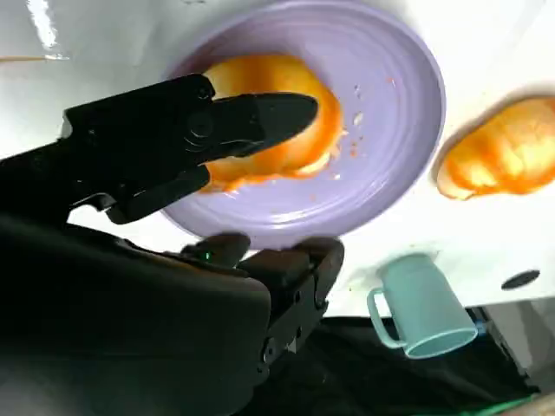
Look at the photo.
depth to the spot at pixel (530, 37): 21.0 cm
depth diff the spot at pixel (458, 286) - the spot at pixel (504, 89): 23.4 cm
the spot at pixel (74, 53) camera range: 17.5 cm
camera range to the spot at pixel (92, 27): 16.9 cm
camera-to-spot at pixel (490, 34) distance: 20.5 cm
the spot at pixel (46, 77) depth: 18.1 cm
